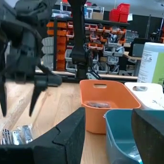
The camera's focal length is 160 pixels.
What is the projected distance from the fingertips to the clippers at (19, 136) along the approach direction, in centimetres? 18.9 centimetres
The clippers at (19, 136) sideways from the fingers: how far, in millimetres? 176 millimetres to the left
